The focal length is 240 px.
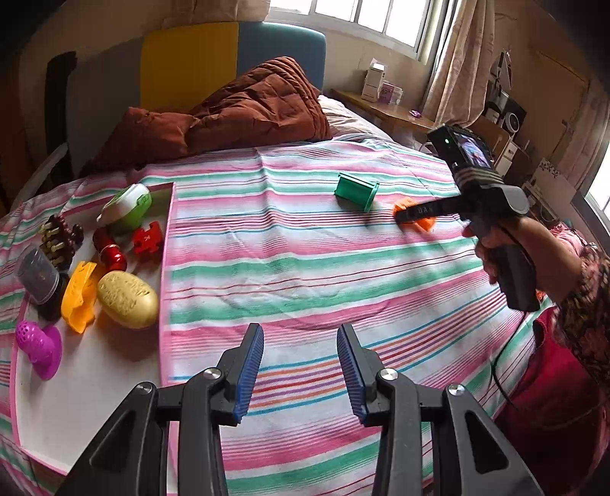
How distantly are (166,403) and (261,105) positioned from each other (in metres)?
0.508

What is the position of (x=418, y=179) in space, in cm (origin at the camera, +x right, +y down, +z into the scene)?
(25.6, -18.9, 43.6)

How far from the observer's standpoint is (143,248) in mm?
188

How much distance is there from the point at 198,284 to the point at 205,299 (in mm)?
18

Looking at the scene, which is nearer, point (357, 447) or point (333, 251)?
point (357, 447)

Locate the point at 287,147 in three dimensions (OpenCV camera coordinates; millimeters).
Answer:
(-23, -219, 393)

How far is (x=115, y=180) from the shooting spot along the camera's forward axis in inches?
11.39

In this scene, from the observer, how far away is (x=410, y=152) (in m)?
0.533

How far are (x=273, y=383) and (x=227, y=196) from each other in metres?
0.235

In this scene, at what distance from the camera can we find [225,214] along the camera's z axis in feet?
0.868

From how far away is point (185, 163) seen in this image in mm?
329

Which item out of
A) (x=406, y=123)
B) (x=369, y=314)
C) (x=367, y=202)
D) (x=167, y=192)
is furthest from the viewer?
(x=406, y=123)

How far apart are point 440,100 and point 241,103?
150.8cm

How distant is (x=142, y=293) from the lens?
14.9 centimetres

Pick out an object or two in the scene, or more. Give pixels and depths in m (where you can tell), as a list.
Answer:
- orange clip [80,298]
- green spool [357,191]: 0.311 m
- orange block [419,223]
- yellow egg-shaped case [128,294]: 0.143 m
- brown quilt [236,115]: 0.345 m
- white board [95,382]

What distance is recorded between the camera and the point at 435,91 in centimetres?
103.8

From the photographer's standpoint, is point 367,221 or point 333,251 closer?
point 333,251

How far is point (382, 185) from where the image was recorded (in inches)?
14.95
